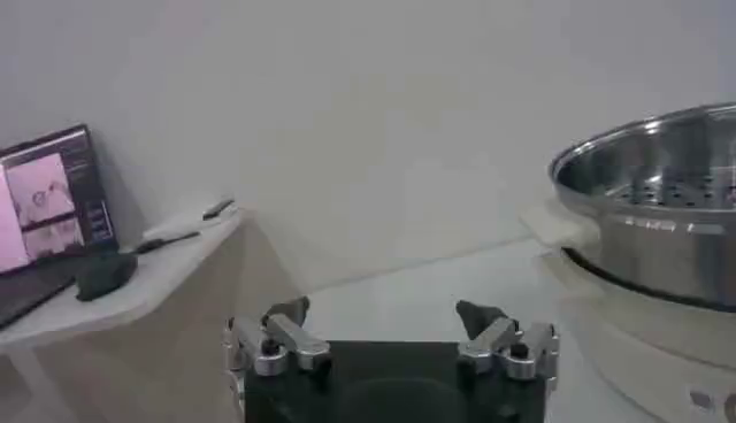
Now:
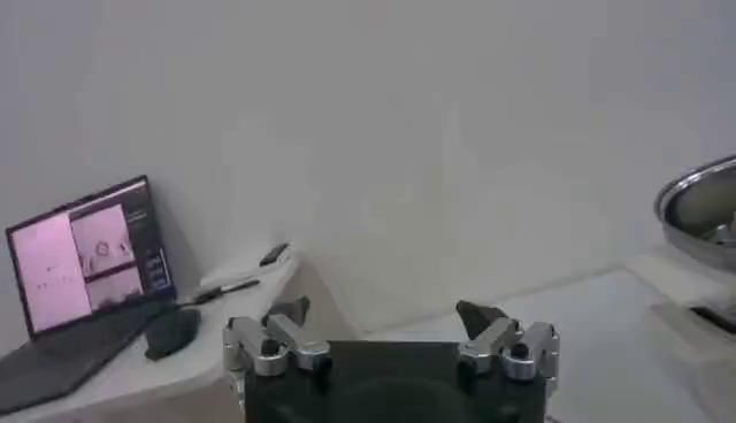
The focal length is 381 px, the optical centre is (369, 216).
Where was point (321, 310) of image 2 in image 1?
[266, 268]
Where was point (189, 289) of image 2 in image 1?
[130, 240]
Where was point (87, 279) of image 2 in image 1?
[24, 229]
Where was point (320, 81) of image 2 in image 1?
[267, 37]
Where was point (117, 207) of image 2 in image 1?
[56, 156]
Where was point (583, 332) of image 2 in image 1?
[499, 288]
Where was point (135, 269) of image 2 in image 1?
[75, 220]
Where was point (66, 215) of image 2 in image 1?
[1, 162]
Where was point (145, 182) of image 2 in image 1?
[85, 131]
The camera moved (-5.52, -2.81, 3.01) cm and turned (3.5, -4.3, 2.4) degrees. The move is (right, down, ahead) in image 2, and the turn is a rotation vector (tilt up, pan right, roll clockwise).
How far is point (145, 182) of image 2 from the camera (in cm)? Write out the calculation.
Match in image 1: (85, 131)
Lens distortion: small
With the camera's turn undone = (85, 131) rotated by (-3.5, 4.3, -2.4) degrees = (127, 169)
Disparity in x = 127 − 145 = -18 px
Pixels from centre = 127 − 369 = -242 px
Depth = (focal length × move right − pixels from centre × move ahead) ÷ disparity = (381 × (-5.52) − (-242) × 3.01) ÷ (-18) = (-2103.12 − (-728.42)) ÷ (-18) = -1374.7 ÷ (-18) = 76.4 cm
